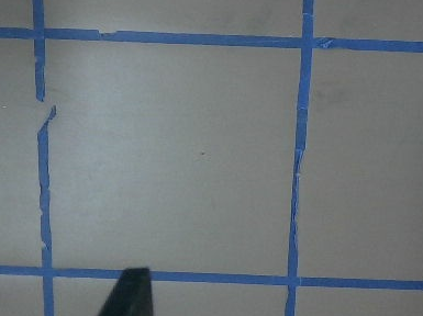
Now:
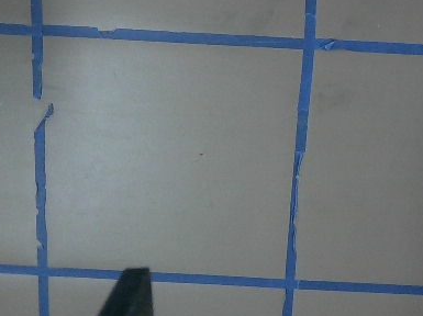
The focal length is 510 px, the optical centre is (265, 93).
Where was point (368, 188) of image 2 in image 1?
[368, 184]
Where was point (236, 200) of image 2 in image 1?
[238, 198]
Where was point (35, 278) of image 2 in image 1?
[40, 278]
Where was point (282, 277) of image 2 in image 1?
[284, 274]
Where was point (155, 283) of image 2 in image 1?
[156, 283]
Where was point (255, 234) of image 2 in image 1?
[257, 232]
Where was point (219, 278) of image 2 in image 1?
[221, 276]
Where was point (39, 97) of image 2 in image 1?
[41, 99]
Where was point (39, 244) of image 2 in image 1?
[43, 245]
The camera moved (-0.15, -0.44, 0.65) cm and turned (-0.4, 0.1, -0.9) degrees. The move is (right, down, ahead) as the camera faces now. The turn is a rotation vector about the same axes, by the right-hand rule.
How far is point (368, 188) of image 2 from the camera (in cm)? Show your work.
Match in image 1: (368, 184)
Lens distortion: small
With the camera's turn undone = (368, 184) rotated by (0.4, -0.1, 0.9) degrees = (366, 182)
Parallax in y = 182 - 188 = -6 px, too small to triangulate
Depth by eye ≈ 48.7 cm
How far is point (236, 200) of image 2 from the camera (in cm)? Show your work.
Match in image 1: (238, 198)
Lens distortion: small
With the camera's turn undone = (238, 198) rotated by (0.4, -0.1, 0.9) degrees = (236, 194)
Parallax in y = 194 - 200 = -6 px, too small to triangulate
Depth by eye ≈ 48.9 cm
